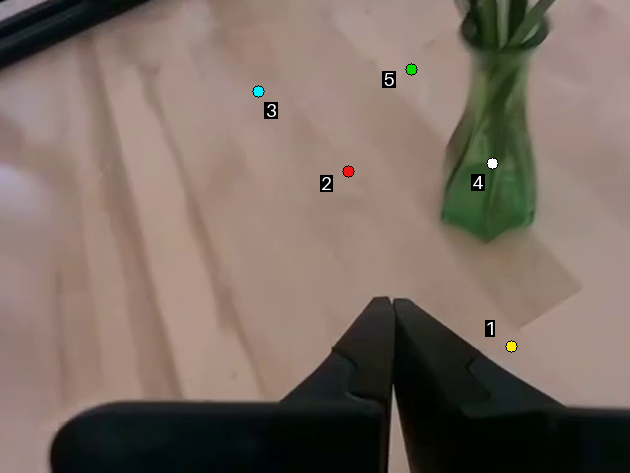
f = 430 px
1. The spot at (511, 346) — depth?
0.22 metres
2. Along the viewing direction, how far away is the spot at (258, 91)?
0.40 metres
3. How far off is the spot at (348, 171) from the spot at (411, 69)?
0.12 metres
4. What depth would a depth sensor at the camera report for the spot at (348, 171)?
0.32 metres
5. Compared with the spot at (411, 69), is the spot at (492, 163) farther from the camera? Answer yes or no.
no
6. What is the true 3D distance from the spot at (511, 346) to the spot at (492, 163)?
0.10 metres
